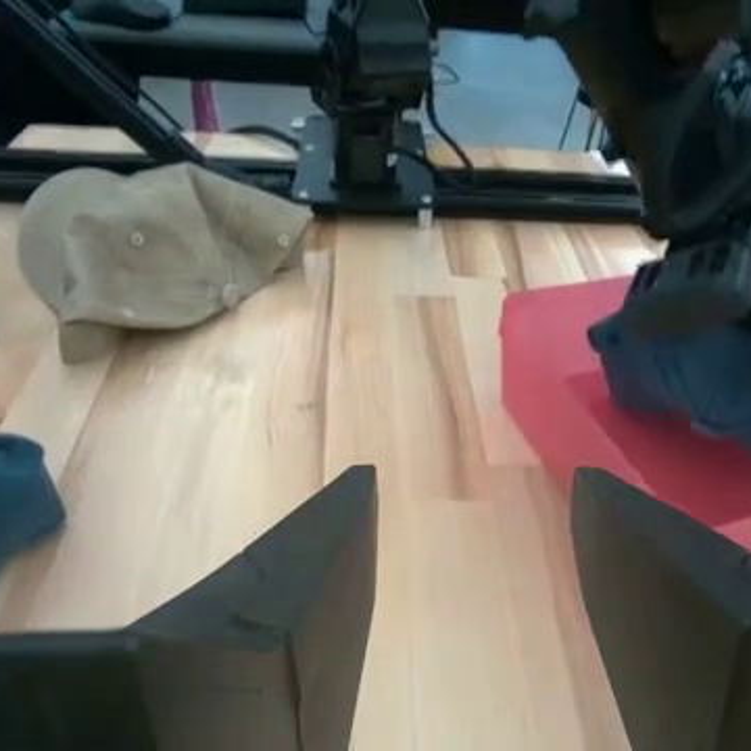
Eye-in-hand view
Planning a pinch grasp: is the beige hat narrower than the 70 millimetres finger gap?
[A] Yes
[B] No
B
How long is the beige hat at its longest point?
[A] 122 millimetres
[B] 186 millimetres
B
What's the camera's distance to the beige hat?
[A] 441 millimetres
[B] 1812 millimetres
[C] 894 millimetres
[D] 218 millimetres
A
